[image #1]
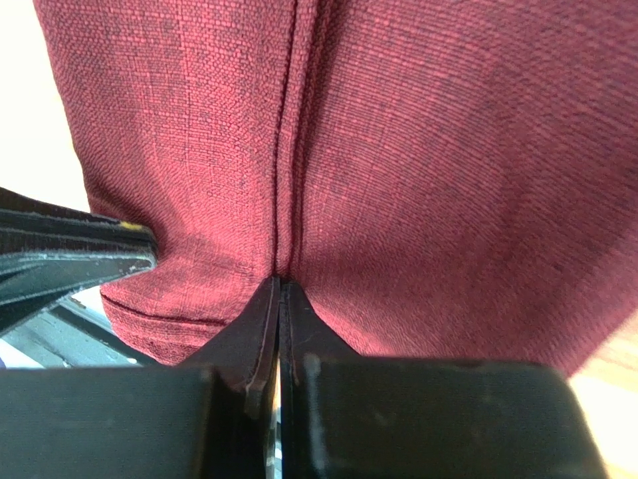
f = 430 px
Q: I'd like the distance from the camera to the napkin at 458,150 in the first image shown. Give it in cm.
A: about 9.7 centimeters
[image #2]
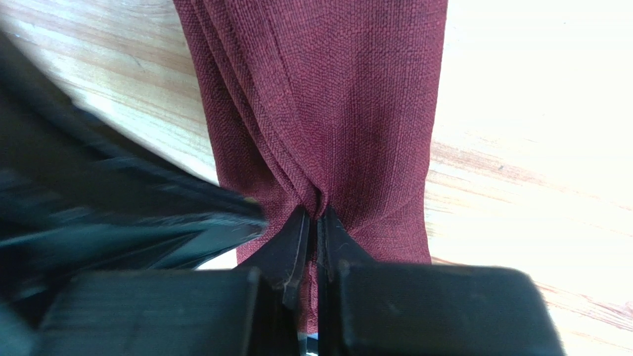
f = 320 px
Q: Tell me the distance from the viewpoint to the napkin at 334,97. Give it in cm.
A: about 12.0 centimeters
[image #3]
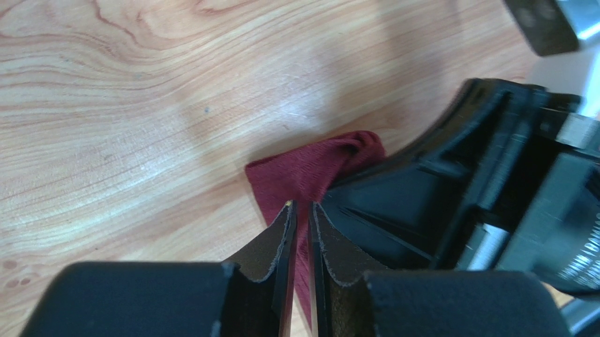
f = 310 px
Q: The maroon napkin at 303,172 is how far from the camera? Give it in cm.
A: about 16.8 centimeters
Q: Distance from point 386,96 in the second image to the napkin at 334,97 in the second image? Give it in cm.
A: about 1.9 centimeters
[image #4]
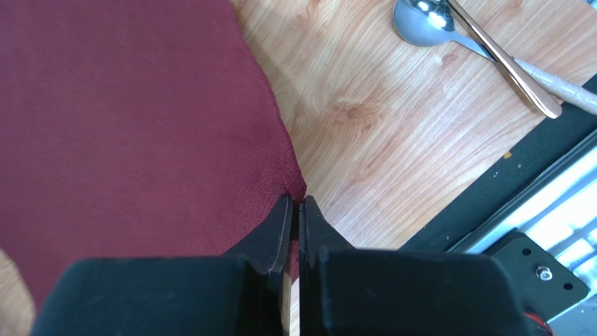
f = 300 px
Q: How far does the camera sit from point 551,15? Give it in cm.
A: about 21.0 centimeters
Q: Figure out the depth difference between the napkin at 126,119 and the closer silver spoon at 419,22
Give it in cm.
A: about 8.6 centimeters
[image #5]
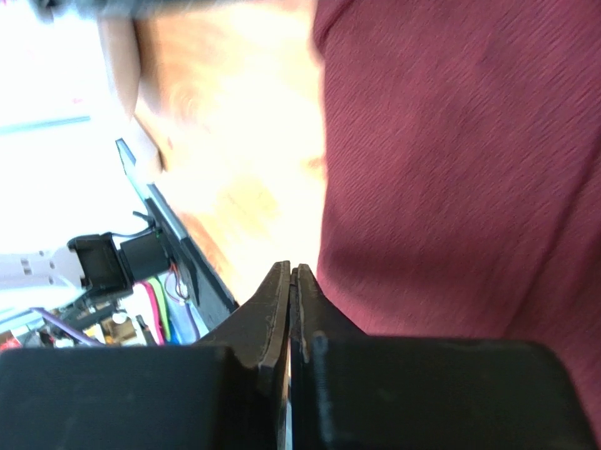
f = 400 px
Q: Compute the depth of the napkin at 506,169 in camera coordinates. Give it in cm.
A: about 9.9 centimeters
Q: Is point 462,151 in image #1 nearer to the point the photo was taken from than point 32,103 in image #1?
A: yes
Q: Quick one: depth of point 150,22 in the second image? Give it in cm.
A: about 12.5 centimeters
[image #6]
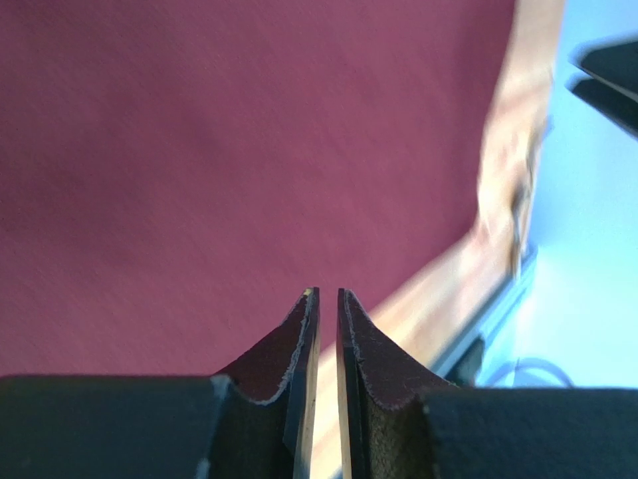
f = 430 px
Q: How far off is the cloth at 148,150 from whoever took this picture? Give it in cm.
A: about 17.8 centimeters
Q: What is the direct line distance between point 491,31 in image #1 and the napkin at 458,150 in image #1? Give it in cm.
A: about 2.5 centimeters
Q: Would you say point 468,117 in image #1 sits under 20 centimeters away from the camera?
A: yes
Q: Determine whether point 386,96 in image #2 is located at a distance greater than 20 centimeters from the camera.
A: no
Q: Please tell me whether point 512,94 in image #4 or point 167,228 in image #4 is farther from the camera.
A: point 167,228 in image #4
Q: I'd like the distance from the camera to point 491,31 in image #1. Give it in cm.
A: about 8.0 centimeters
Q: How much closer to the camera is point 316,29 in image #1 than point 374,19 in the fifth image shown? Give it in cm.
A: 2.3 centimeters
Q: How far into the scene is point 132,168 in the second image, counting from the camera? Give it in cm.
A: about 8.4 centimeters
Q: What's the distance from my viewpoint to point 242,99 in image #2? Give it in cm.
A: about 12.1 centimeters
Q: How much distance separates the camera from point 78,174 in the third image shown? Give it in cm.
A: about 14.9 centimeters
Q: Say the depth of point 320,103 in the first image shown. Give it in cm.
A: about 10.4 centimeters
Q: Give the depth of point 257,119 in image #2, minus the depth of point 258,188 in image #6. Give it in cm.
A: -10.7 centimeters
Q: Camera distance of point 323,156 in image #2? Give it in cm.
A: about 13.1 centimeters
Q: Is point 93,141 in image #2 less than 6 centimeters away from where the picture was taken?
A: no
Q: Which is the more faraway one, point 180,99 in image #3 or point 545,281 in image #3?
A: point 180,99 in image #3
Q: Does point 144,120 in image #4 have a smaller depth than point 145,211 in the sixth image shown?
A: no
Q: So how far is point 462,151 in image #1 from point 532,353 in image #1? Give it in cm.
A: about 5.7 centimeters
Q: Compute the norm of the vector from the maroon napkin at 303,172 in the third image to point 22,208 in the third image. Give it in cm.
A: about 13.8 centimeters
